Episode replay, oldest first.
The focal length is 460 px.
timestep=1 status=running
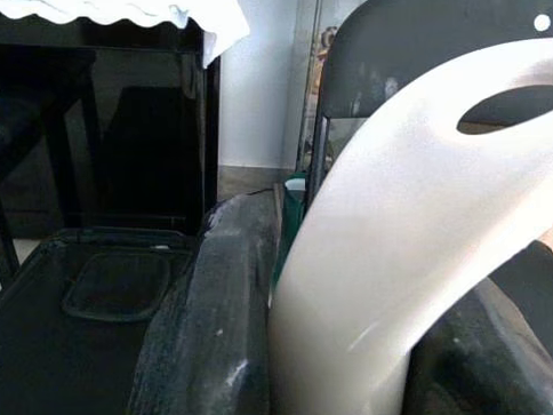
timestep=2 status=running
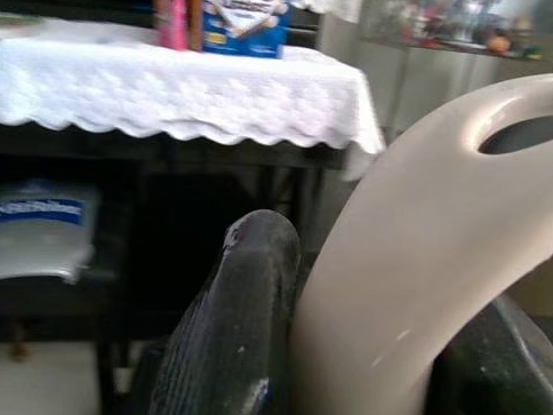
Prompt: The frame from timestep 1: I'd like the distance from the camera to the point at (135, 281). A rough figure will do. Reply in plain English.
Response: It's about 801 millimeters away.

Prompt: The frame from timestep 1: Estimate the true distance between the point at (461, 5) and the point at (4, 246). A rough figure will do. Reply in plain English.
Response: Around 827 millimeters, point to point.

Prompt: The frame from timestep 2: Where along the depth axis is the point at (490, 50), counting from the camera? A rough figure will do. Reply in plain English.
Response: Its depth is about 1059 millimeters.

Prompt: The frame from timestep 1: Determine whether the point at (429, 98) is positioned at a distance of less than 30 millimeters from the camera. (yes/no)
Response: No

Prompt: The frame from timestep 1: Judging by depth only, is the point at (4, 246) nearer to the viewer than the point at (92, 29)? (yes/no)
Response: No

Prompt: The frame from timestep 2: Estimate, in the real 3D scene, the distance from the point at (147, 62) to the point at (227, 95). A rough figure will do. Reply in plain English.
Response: It comes to 113 millimeters.

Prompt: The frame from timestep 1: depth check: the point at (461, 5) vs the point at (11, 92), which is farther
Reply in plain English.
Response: The point at (11, 92) lies farther out.

